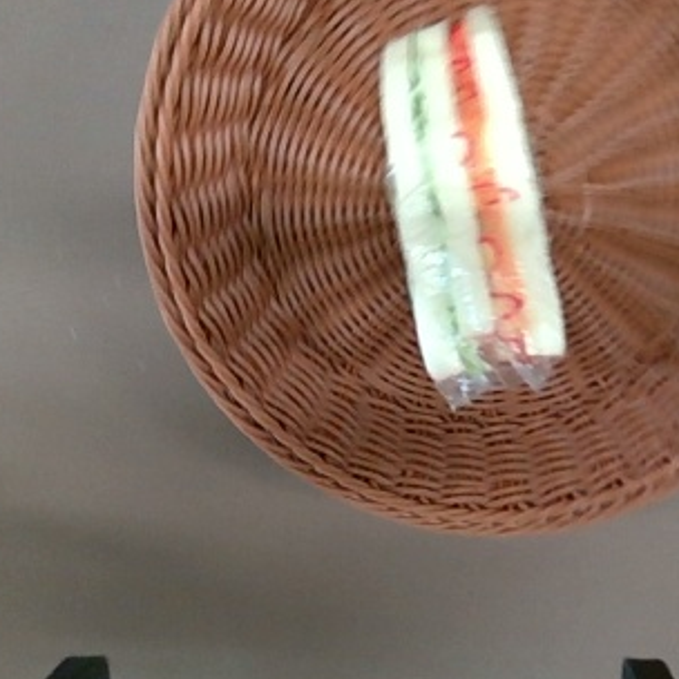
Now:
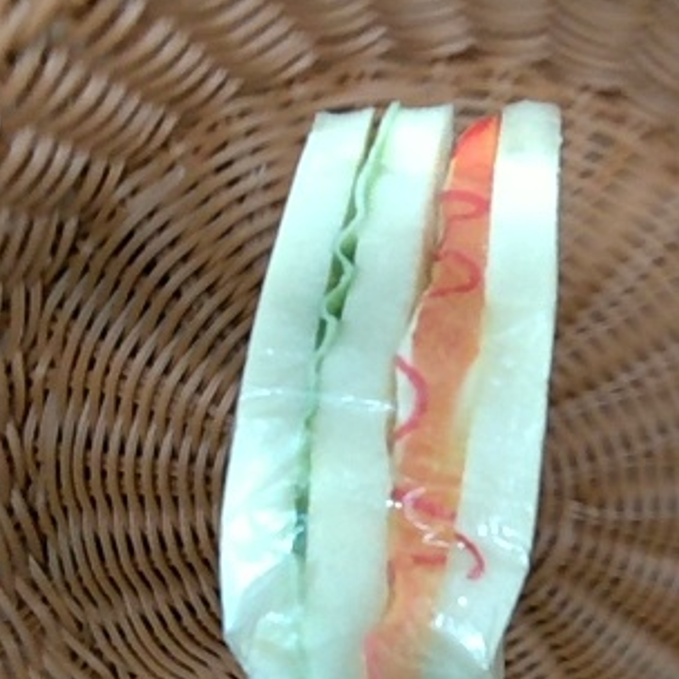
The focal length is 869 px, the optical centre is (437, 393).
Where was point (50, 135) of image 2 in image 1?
[245, 25]
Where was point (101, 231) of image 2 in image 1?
[275, 80]
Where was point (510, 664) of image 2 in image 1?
[571, 304]
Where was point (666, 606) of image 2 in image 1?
[661, 243]
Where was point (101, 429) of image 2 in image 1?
[298, 206]
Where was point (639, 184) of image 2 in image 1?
out of view
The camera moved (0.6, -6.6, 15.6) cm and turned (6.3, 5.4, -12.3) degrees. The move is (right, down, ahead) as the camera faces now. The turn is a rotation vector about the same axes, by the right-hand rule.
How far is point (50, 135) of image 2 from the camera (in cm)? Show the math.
Same point in image 1: (245, 25)
Lens distortion: small
Corrected for the turn = (245, 25) rotated by (-6.3, -5.4, 12.3) degrees = (240, 86)
Shift in x = 240 - 50 = 190 px
Pixels from centre = 240 - 437 = -197 px
Depth = (focal length · move right - pixels from centre · move ahead) / shift = (869 · 0.6 - (-197) · 15.6) / 190 = (521.4 - (-3073.2)) / 190 = 3594.6 / 190 = 18.9 cm
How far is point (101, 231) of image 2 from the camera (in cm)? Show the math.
Same point in image 1: (275, 80)
Lens distortion: small
Corrected for the turn = (275, 80) rotated by (-6.3, -5.4, 12.3) degrees = (256, 144)
Shift in x = 256 - 101 = 155 px
Pixels from centre = 256 - 437 = -181 px
Depth = (focal length · move right - pixels from centre · move ahead) / shift = (869 · 0.6 - (-181) · 15.6) / 155 = (521.4 - (-2823.6)) / 155 = 3345 / 155 = 21.6 cm
